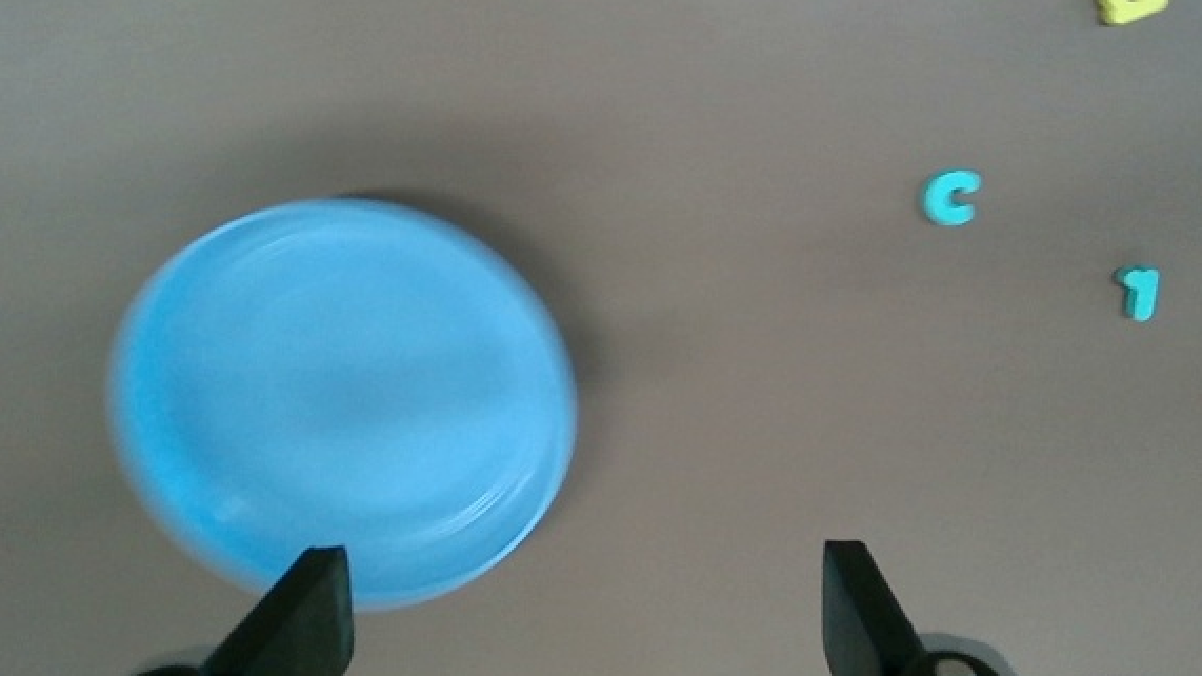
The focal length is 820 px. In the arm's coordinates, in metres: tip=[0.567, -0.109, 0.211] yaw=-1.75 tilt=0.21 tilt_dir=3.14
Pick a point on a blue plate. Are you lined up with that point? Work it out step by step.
Blue plate: at (342, 401)
Going straight down, the gripper lands at: (600, 247)
Gap right in the image ≈ -0.127 m
Gap up in the image ≈ -0.070 m
Image right, in the arm's axes = (cos(yaw), sin(yaw)) = (cos(-1.75), sin(-1.75)) = (-0.178, -0.984)
Image up, in the arm's axes = (-sin(yaw), cos(yaw)) = (0.984, -0.178)
Move = gap right * image right + gap up * image up = -0.127 * (-0.178, -0.984) + (-0.070) * (0.984, -0.178) = (-0.046, 0.137) m
Target = tip + move = (0.567, -0.109) + (-0.046, 0.137) = (0.521, 0.028) m
Distance to move = sqrt((-0.046)^2 + 0.137^2) = 0.145 m
Lined up (within 0.02 m)? 0.145 >= 0.02, so no
